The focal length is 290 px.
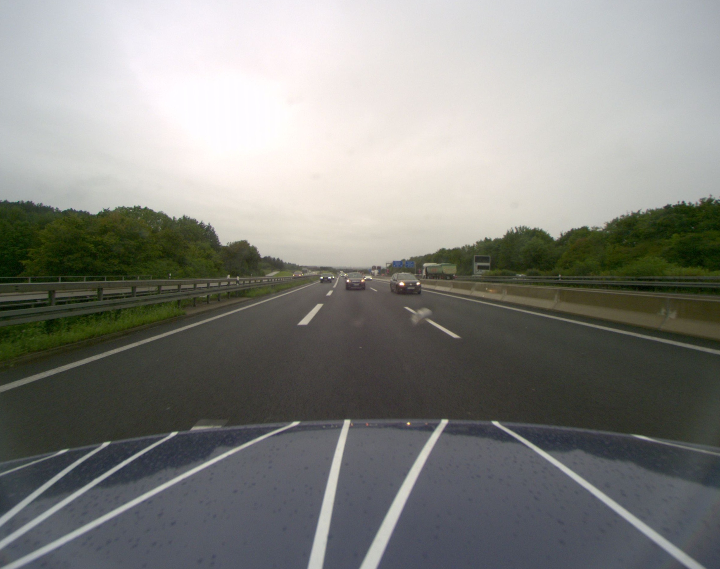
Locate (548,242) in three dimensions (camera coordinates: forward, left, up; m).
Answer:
(72.23, -45.82, 10.45)

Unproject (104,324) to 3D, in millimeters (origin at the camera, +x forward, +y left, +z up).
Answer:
(7825, 7191, -1108)

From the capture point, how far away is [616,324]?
26.8 feet

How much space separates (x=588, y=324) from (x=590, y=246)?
65240 millimetres

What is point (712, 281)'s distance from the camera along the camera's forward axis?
64.7 ft

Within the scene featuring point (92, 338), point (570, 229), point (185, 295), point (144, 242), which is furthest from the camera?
point (570, 229)

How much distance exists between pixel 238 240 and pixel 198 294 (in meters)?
62.4

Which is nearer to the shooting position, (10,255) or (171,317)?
(171,317)

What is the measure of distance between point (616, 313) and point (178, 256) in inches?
1919

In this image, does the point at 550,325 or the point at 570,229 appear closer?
the point at 550,325

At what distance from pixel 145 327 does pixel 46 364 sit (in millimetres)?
3112

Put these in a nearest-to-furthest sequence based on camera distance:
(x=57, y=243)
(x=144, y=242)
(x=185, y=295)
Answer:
(x=185, y=295)
(x=57, y=243)
(x=144, y=242)

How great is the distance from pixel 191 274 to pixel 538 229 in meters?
79.4

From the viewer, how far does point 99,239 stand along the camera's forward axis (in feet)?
99.9

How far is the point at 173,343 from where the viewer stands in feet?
23.6

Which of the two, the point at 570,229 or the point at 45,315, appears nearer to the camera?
the point at 45,315

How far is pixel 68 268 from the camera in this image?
96.5 feet

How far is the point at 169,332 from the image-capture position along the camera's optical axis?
8.61 metres

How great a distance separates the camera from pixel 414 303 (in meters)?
14.9

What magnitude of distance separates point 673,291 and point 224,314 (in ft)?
99.4

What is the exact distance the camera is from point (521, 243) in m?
76.6

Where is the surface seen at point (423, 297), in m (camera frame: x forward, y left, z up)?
(18.45, -3.97, -0.79)

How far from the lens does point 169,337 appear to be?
802 centimetres
